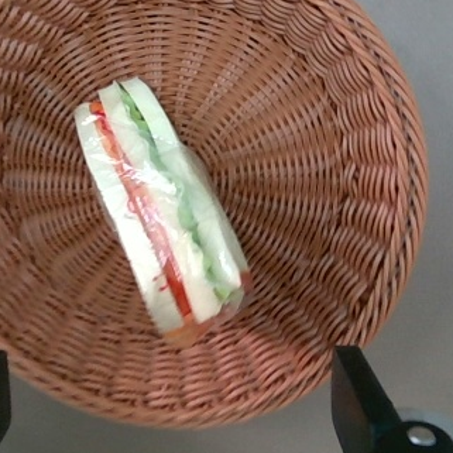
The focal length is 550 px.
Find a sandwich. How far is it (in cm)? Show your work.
Pixel: (158, 209)
Edges: (114, 229), (210, 188)
Size in pixels = sqrt((210 - 114)^2 + (229 - 188)^2) = 104 px
Real size ≈ 5.2 cm
Depth = focal length * real size / size in pixels = 550 * 5.2 / 104 = 27.5 cm
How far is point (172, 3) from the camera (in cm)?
33.4
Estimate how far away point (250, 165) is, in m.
0.342
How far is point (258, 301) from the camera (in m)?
0.360
